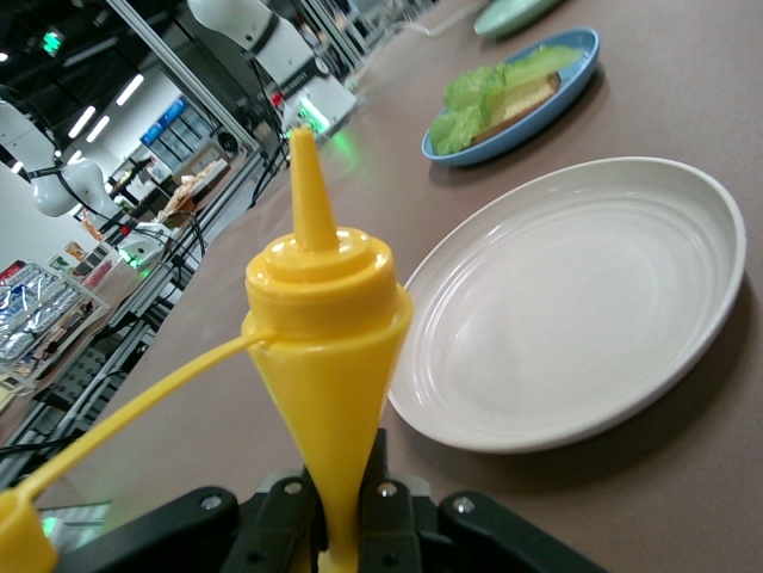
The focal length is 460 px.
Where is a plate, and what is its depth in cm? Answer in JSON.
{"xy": [570, 301], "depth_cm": 25.2}
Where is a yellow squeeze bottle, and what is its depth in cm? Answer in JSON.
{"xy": [329, 303], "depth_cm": 10.2}
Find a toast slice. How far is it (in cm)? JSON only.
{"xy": [528, 96], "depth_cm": 43.9}
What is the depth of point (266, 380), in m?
0.110
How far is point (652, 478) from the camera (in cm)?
17.2
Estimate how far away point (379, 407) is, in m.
0.116
